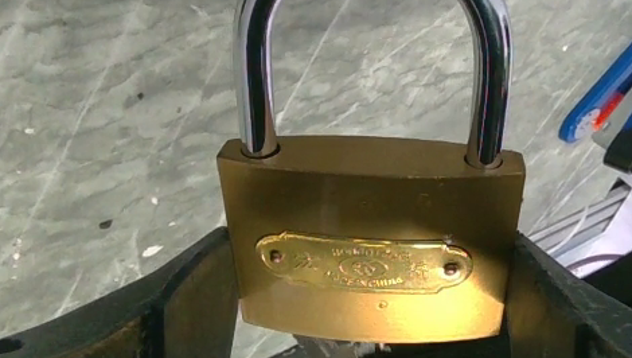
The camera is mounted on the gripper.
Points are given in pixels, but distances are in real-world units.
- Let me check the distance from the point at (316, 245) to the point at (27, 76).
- Around 10.8 centimetres.
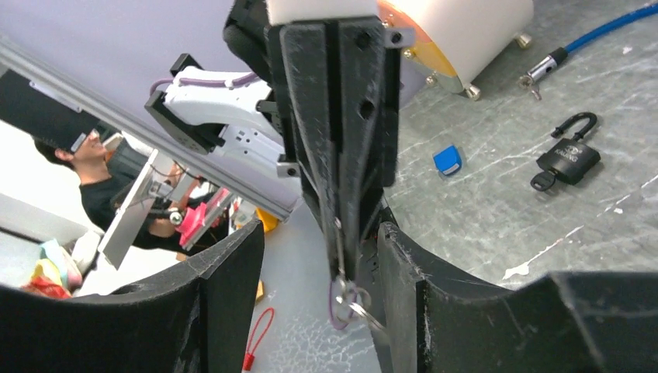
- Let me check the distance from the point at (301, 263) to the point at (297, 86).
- Around 67.5 centimetres.
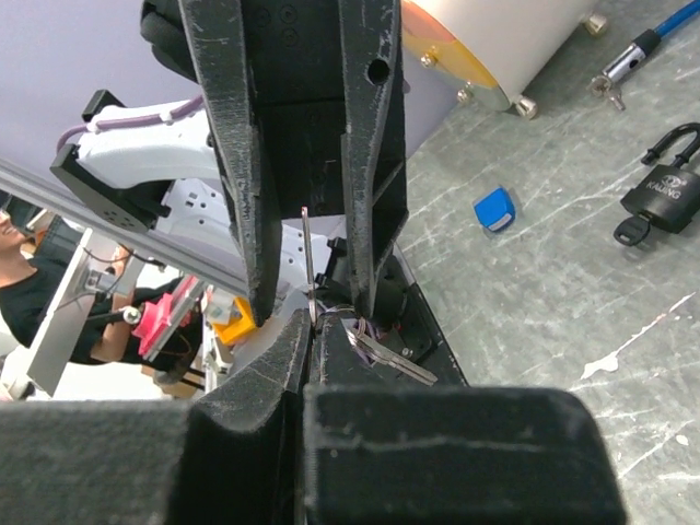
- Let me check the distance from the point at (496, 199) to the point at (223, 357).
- Around 67.5 centimetres.
